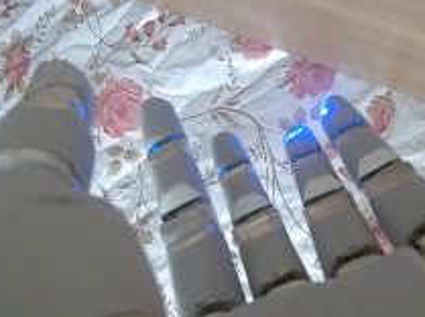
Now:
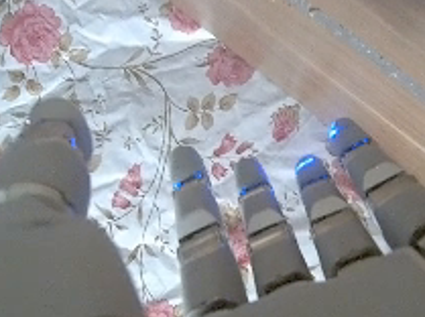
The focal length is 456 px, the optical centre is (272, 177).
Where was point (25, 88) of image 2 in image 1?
[124, 159]
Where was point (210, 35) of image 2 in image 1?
[283, 53]
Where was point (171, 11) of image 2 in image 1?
[241, 43]
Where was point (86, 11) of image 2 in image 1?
[162, 70]
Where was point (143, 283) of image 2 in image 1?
hidden
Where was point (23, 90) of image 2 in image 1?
[123, 162]
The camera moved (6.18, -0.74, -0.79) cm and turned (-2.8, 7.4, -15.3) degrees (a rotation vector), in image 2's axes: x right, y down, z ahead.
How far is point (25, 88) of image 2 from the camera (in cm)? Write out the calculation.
Match in image 1: (124, 159)
Lens distortion: small, but non-square pixels can throw off triangulation
Depth ≈ 60.3 cm
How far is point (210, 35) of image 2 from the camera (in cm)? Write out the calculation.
Match in image 1: (283, 53)
Lens distortion: small, but non-square pixels can throw off triangulation
Depth ≈ 58.5 cm
